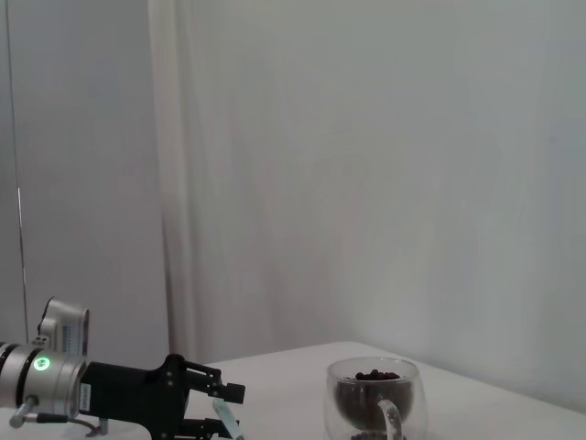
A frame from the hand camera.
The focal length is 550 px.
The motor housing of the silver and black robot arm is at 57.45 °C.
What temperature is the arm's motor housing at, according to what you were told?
The arm's motor housing is at 57.45 °C.
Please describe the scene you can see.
A silver and black robot arm with a glowing green light reaches in from the left, with a pale, narrow item at its gripper. To the right, a see-through vessel with dark contents stands on a white surface. The background is plain and pale, with a grey panel on the left.
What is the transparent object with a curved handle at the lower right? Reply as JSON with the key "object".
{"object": "glass cup"}
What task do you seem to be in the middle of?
I seem to be using a gripper to handle a pale, narrow item near a container on the table.
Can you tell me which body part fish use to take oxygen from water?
Their gills.
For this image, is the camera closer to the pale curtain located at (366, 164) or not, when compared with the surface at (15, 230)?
Yep
